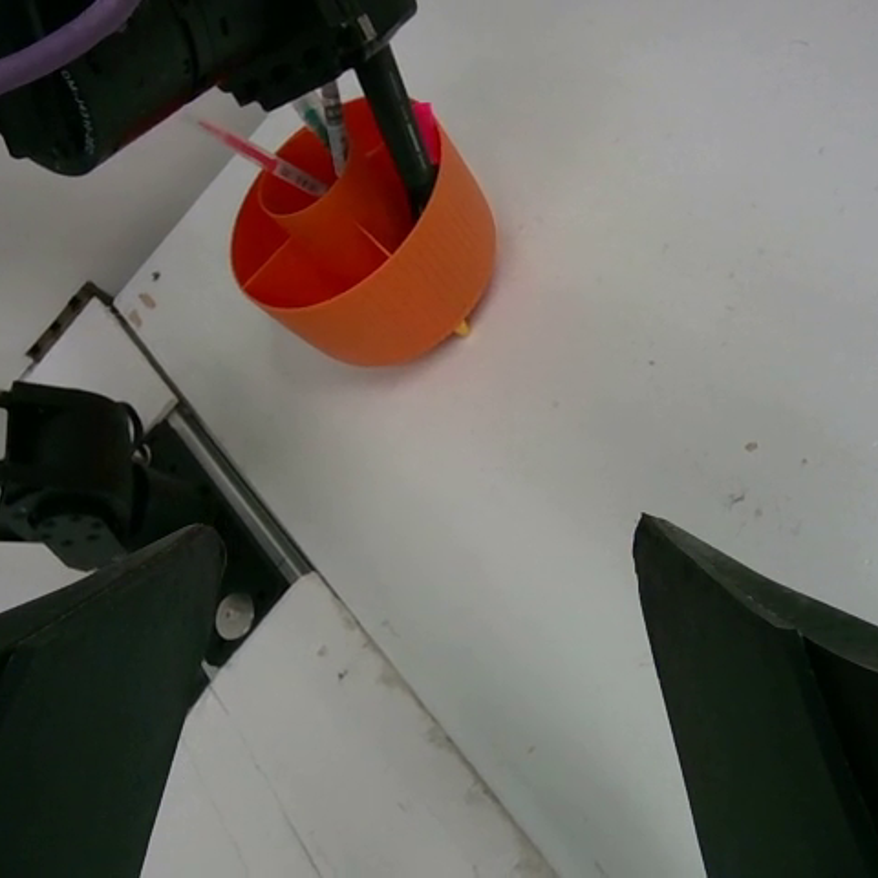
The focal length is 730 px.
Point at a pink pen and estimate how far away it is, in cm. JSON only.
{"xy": [288, 172], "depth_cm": 40.5}
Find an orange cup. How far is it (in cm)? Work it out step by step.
Position in the image: (299, 269)
Edges: (278, 319), (465, 167)
Size in pixels = √((465 - 278)² + (319 - 167)²) = 241 px
True size ≈ 13.2 cm
Distance = focal length × true size / size in pixels = 730 × 13.2 / 241 = 40.0 cm
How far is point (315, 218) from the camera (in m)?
0.383
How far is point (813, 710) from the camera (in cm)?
7.6
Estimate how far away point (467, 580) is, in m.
0.388
